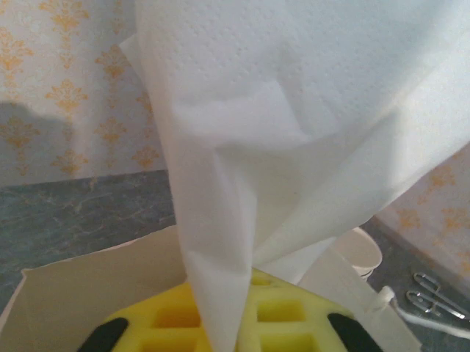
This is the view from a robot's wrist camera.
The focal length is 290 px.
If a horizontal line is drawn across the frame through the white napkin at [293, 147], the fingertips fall below it.
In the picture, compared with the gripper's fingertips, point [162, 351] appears lower.
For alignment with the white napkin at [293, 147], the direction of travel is right.
